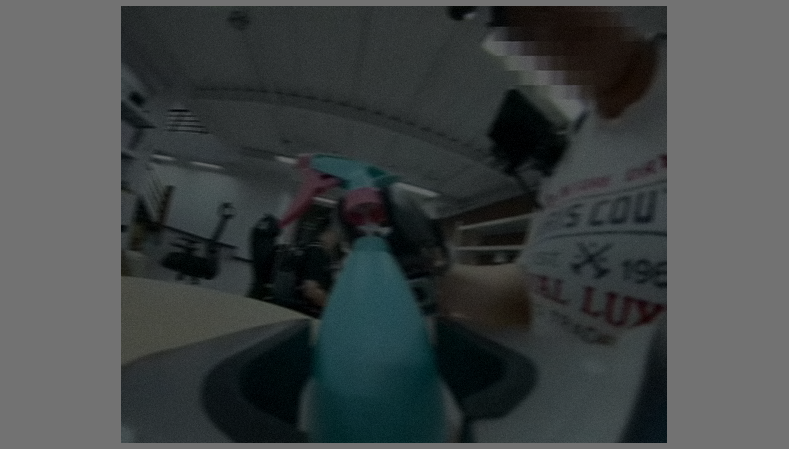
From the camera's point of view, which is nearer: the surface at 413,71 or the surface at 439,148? The surface at 413,71.
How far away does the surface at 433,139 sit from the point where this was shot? Around 2.56 m.
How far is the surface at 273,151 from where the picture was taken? Around 3.60 m.
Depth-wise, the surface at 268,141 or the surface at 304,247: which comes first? The surface at 304,247.
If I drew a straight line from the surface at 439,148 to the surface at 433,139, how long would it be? Around 0.15 m.
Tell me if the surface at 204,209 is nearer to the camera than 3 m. No.
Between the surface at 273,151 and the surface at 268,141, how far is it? Around 0.44 m.
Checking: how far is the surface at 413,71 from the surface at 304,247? Around 2.02 m.
